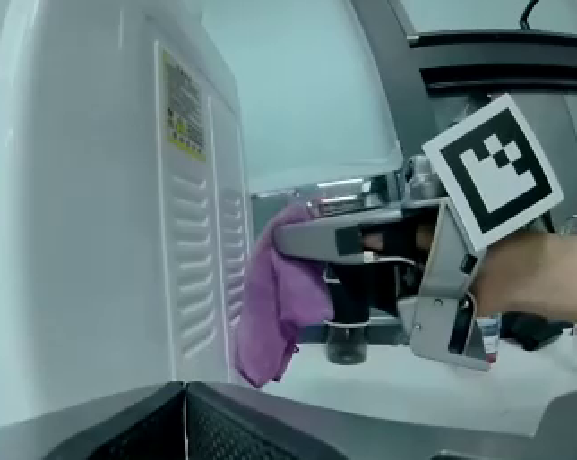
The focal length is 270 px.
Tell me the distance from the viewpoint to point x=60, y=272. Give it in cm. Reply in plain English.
Relative to the camera, point x=60, y=272 sits at a depth of 6.4 centimeters.
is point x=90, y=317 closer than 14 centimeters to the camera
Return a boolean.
true
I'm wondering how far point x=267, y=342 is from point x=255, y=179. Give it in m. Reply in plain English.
The distance of point x=255, y=179 from point x=267, y=342 is about 0.595 meters.
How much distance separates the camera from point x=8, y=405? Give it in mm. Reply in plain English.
In this image, the depth of point x=8, y=405 is roughly 51 millimeters.
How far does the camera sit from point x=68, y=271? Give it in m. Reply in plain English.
Point x=68, y=271 is at a depth of 0.068 meters.
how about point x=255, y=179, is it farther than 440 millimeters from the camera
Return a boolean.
true
